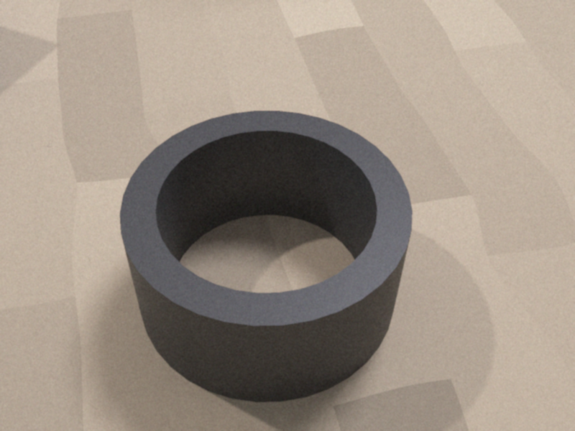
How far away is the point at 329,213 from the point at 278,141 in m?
0.039

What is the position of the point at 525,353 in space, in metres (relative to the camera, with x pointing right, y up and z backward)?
(0.088, -0.051, -0.258)

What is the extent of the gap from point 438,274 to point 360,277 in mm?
72

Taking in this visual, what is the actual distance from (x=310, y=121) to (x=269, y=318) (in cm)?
9.2

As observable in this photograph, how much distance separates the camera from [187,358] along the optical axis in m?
0.235

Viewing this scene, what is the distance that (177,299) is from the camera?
0.213 m

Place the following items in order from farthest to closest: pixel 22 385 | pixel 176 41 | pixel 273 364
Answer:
1. pixel 176 41
2. pixel 22 385
3. pixel 273 364

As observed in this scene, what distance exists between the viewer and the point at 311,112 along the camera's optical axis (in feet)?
1.144

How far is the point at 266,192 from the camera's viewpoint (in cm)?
29.1

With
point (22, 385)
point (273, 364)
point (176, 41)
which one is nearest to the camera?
point (273, 364)

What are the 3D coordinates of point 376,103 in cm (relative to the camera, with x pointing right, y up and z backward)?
(4.5, 5.7, -35.4)

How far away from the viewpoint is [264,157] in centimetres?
27.6

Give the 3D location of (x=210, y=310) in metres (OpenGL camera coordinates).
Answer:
(-0.023, -0.029, -0.210)

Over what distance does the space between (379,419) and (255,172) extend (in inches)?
4.20

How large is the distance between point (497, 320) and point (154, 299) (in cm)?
13.1

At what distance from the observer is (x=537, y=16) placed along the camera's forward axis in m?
0.411

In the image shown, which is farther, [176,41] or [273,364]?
[176,41]

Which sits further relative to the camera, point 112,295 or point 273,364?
point 112,295

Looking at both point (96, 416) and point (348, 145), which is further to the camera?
point (348, 145)

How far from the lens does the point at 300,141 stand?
10.54 inches

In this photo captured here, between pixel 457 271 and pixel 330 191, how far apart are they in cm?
6.1

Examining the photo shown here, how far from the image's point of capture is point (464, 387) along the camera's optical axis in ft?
0.813

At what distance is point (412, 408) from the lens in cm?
24.2
